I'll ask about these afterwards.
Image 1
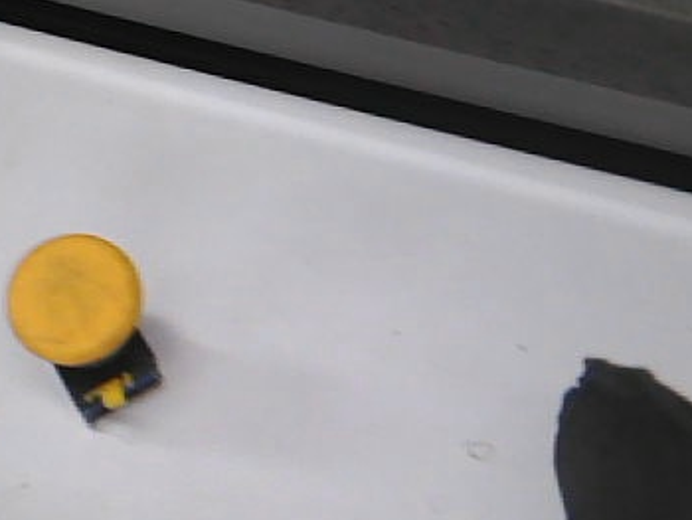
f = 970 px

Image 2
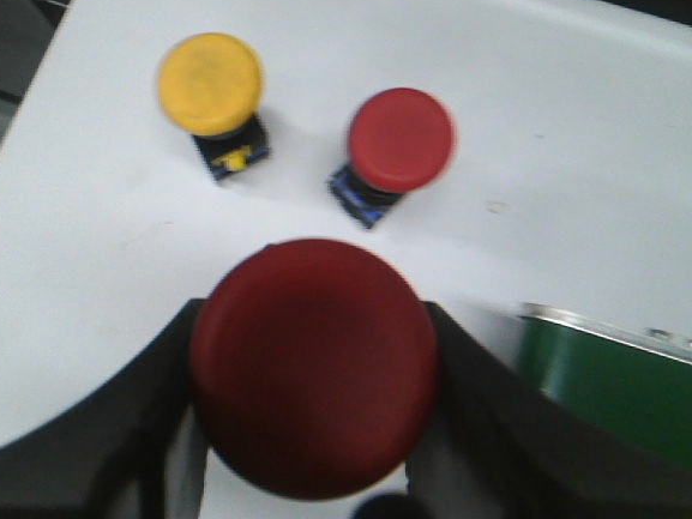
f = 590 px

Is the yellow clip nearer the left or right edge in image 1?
left

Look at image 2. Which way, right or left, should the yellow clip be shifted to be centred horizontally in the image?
right

